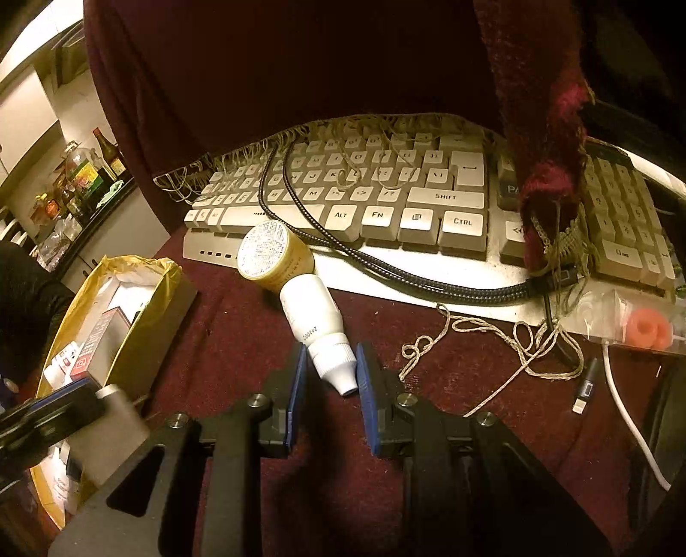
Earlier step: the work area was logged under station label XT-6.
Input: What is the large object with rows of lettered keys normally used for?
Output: It is normally used for typing text and commands into a computer.
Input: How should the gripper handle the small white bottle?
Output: Grip it gently around its sides so the contents are not squeezed out, and lift it clear of the nearby cable and strings.
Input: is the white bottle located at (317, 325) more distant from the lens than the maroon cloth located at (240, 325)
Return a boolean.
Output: False
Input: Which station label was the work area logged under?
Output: The work area was logged under station label XT-6.
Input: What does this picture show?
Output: A gripper reaches toward a small white bottle lying on maroon fabric, with a yellow-sided container, a black cable and a partly covered keyboard behind it, an open box of items on the left, and a kitchen-like area in the background.
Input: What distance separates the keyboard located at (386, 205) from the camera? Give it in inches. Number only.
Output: 5.9
